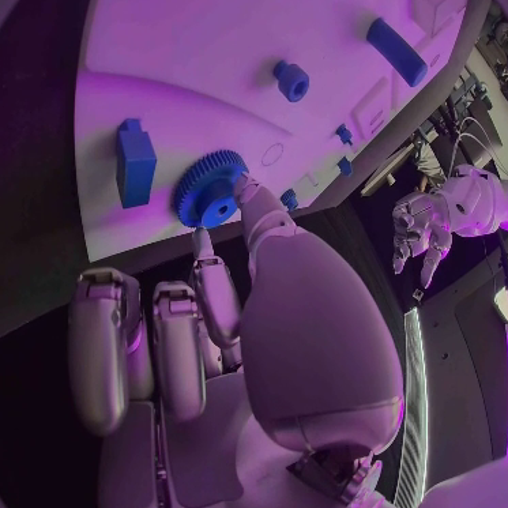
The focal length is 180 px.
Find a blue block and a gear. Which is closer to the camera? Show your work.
Blue block: at (134, 162), depth ≈ 5.2 cm
Gear: at (210, 187), depth ≈ 11.6 cm
Depths: 5.2 < 11.6
Closer: blue block
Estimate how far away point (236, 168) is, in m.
0.118
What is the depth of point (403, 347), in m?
1.680
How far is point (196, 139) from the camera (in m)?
0.092
